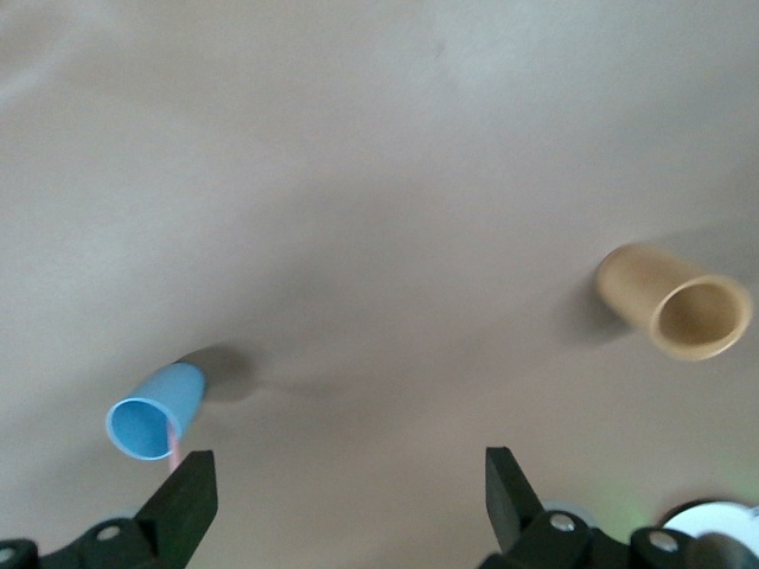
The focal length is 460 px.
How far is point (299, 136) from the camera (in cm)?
48.3
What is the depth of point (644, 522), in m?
0.643
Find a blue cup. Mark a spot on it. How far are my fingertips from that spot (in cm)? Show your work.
Where the fingertips would meet: pixel (352, 453), depth ≈ 16.4 cm
Blue cup: pixel (170, 396), depth ≈ 49.6 cm
Ahead = object depth - fingertip depth = 49.6 - 16.4 = 33.2 cm
Right of the fingertips ≈ -22.0 cm
Down from the fingertips ≈ 6.0 cm
Total distance = sqrt(ahead^2 + right^2 + down^2) = sqrt(33.2^2 + (-22.0)^2 + 6.0^2) = 40.3 cm
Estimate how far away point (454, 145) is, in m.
0.481
